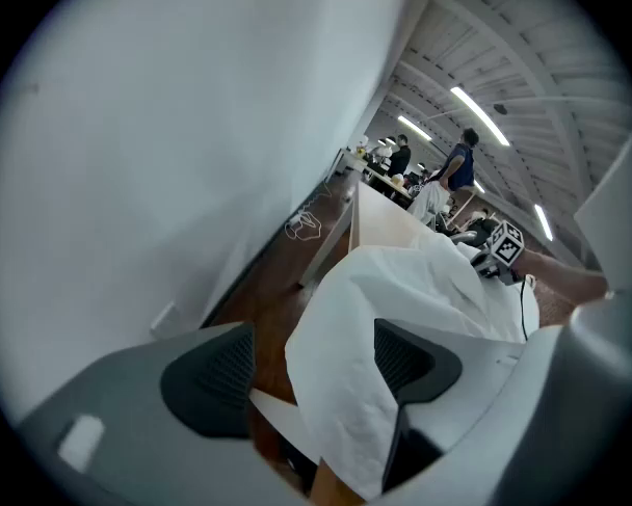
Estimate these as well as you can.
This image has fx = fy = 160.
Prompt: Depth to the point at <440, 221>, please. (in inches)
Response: 67.2in

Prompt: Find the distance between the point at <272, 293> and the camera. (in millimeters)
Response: 1032mm

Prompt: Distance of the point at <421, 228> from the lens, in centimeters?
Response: 61.2cm

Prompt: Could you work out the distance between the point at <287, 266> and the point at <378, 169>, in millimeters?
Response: 1553mm

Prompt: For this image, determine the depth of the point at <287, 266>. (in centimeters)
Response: 122.6cm

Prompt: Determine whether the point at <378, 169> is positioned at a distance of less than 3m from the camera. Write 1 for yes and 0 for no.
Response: 1

